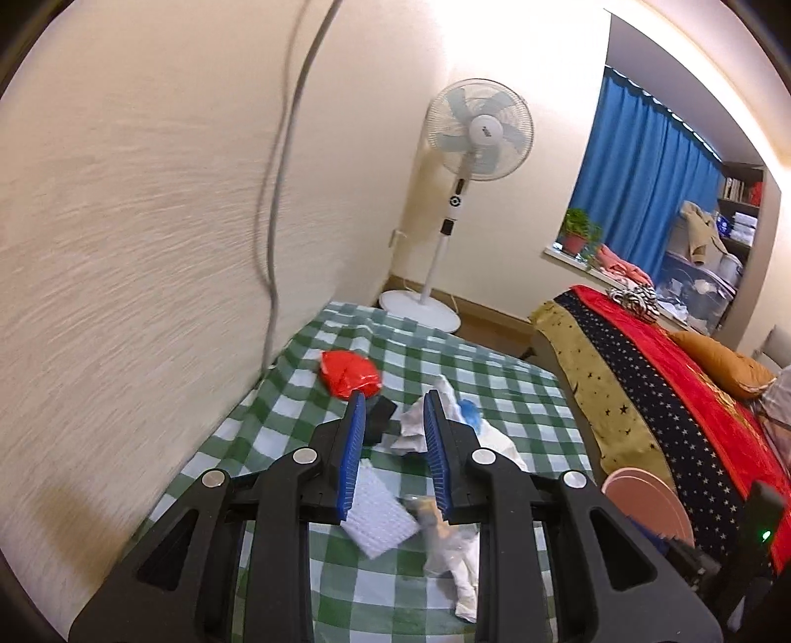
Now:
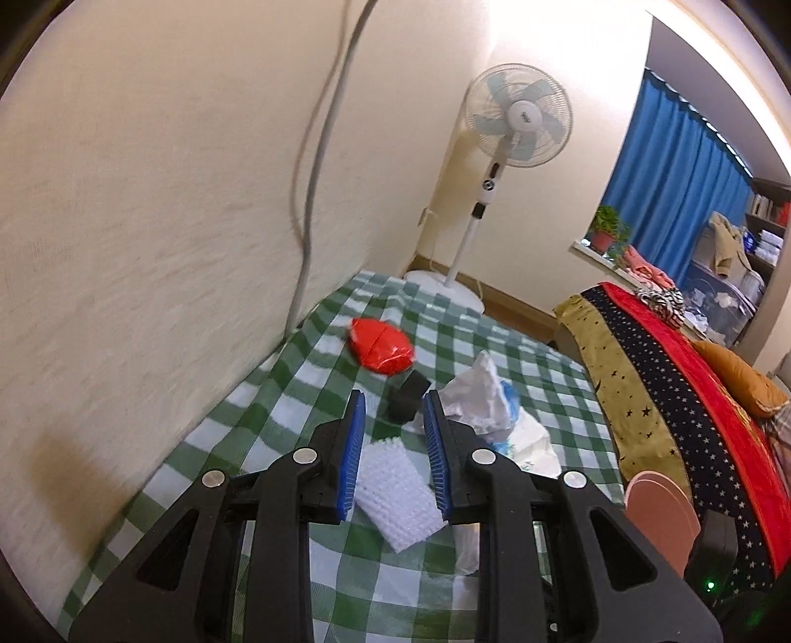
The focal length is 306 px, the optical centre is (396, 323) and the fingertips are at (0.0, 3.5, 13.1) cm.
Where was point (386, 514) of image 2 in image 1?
[358, 526]
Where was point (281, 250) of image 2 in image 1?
[249, 299]
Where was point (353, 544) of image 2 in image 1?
[332, 553]
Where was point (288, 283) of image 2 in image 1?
[260, 326]
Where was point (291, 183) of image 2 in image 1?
[253, 236]
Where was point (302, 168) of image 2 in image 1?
[263, 221]
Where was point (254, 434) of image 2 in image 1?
[240, 463]
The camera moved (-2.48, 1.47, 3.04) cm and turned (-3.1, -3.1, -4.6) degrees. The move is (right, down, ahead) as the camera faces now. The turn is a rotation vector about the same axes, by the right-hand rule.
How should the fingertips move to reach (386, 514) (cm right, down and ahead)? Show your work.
In image 1: (358, 526)
Lens distortion: too large to triangulate
Estimated depth ≈ 18.9 cm
Right of the camera ≈ -0.7 cm
Down from the camera ≈ 13.8 cm
Offset = (right, down, depth) - fingertips = (-0.7, 13.8, 18.9) - (0.0, 3.5, 13.1) = (-0.7, 10.3, 5.8) cm
Between the fingers? no
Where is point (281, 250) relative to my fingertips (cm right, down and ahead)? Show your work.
In image 1: (249, 299)
Lens distortion: too large to triangulate
Estimated depth ≈ 24.8 cm
Right of the camera ≈ -10.0 cm
Down from the camera ≈ -6.4 cm
Offset = (right, down, depth) - fingertips = (-10.0, -6.4, 24.8) - (0.0, 3.5, 13.1) = (-10.0, -9.9, 11.7) cm
Between the fingers? no
